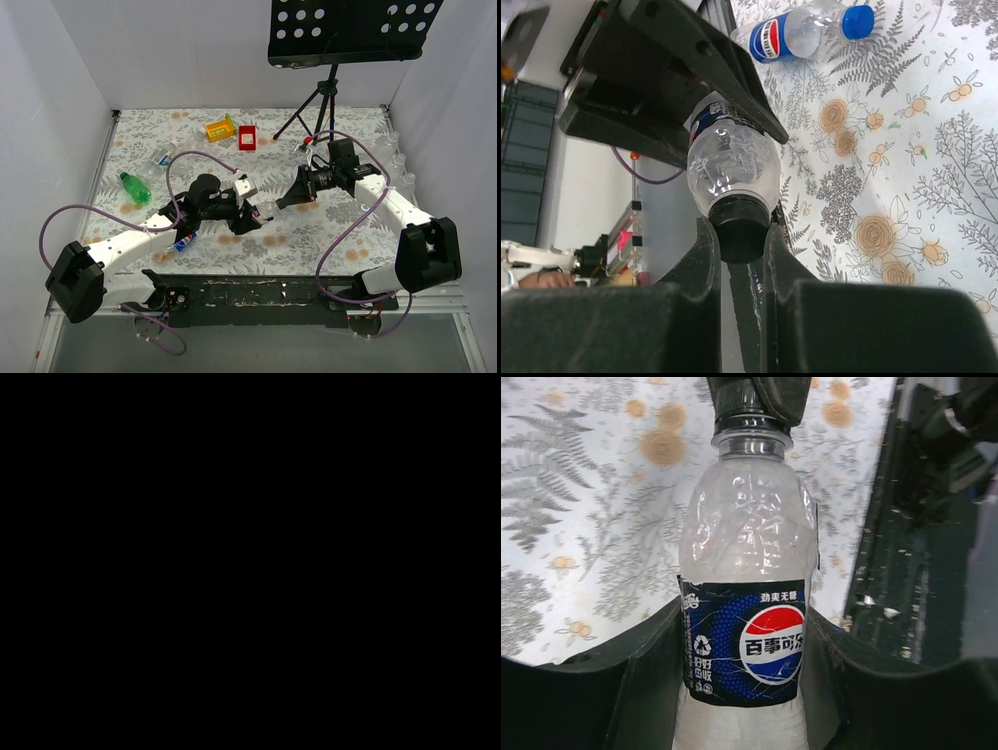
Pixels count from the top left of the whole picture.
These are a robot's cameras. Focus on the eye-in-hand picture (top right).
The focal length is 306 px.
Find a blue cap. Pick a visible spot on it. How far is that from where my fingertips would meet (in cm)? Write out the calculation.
Where the fingertips would meet: at (747, 229), depth ≈ 14.9 cm
Blue cap: at (858, 20), depth ≈ 29.5 cm
Ahead = object depth − fingertip depth = 29.5 − 14.9 = 14.6 cm
Right of the fingertips ≈ 10.8 cm
Down from the fingertips ≈ -18.5 cm
Straight-line distance = √(ahead² + right² + down²) = √(14.6² + 10.8² + (-18.5)²) = 25.9 cm
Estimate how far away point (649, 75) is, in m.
0.193
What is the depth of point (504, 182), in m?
2.229
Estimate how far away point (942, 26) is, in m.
0.270
